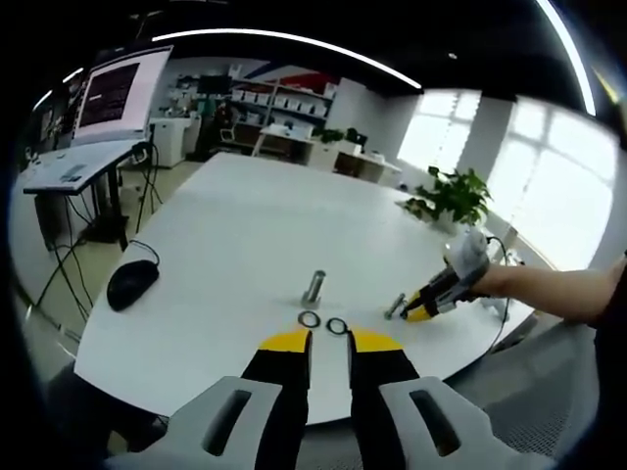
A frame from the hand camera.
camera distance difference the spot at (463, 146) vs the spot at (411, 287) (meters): 2.16
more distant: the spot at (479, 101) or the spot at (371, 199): spot at (479, 101)
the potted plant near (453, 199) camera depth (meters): 0.83
